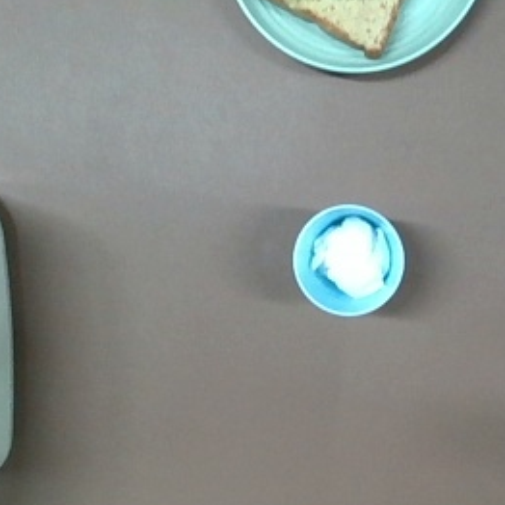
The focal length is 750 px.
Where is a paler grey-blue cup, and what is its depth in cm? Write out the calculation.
Pixel: (347, 259)
Edges: (293, 260), (403, 260)
Apparent span = 403 - 293 = 110 px
Real span ~ 8.0 cm
Distance from the camera = focal length * real span / apparent span = 750 * 8.0 / 110 = 54.5 cm
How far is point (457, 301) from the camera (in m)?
0.597
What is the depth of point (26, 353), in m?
0.622
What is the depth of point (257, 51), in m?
0.573
